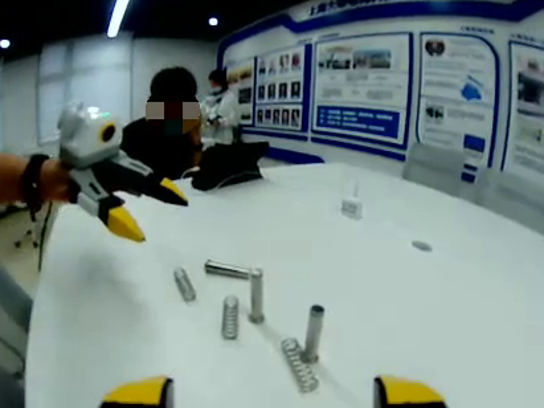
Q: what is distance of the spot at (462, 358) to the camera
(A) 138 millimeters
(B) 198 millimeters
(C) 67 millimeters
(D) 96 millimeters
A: B
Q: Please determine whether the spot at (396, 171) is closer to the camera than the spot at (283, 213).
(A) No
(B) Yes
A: A
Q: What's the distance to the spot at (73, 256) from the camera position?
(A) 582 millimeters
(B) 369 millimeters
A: B
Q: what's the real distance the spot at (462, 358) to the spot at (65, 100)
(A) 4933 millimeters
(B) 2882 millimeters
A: A
